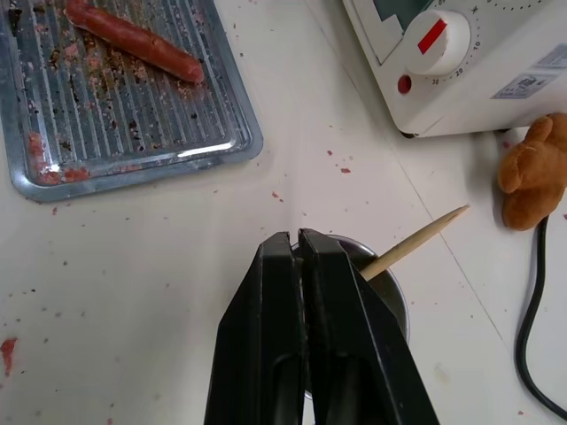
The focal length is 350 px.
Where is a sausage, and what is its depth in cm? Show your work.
Location: (122, 34)
Opposite edges: (129, 53), (141, 28)
Size in pixels = sqrt((141 - 129)^2 + (53 - 28)^2) = 28 px
True size: about 1.8 cm
Depth = focal length * true size / size in pixels = 350 * 1.8 / 28 = 22.5 cm
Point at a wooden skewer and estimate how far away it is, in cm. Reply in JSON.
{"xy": [410, 243], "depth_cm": 12.5}
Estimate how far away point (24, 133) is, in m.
0.198
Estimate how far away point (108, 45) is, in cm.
23.8
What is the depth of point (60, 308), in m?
0.183
